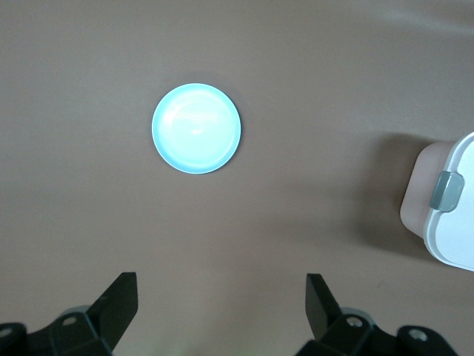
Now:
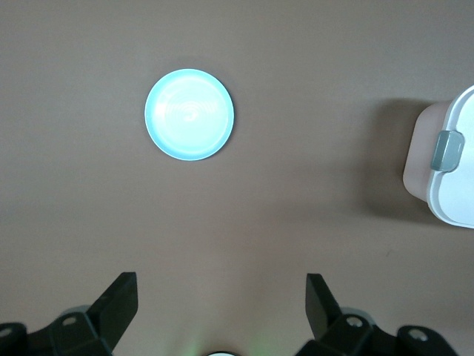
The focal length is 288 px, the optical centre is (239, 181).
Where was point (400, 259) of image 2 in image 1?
[391, 292]
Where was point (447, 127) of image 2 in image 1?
[448, 168]
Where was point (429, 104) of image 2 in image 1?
[431, 142]
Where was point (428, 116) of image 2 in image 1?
[430, 154]
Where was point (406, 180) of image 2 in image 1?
[404, 215]
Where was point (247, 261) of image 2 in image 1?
[239, 279]
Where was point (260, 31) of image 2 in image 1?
[274, 55]
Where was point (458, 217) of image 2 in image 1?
[453, 257]
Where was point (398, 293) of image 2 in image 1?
[386, 325]
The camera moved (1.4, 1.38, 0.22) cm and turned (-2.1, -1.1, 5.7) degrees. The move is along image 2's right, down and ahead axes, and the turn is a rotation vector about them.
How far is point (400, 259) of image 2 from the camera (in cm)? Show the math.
Same point in image 1: (391, 292)
Lens distortion: small
Corrected for the turn = (391, 292) rotated by (2.1, 1.1, -5.7) degrees = (406, 265)
Parallax in x = 406 - 400 = 6 px, too small to triangulate
Depth: about 65.0 cm
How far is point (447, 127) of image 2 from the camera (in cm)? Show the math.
Same point in image 1: (448, 168)
Lens distortion: small
Corrected for the turn = (448, 168) rotated by (2.1, 1.1, -5.7) degrees = (454, 136)
Parallax in y = 136 - 127 = 9 px, too small to triangulate
Depth: about 45.2 cm
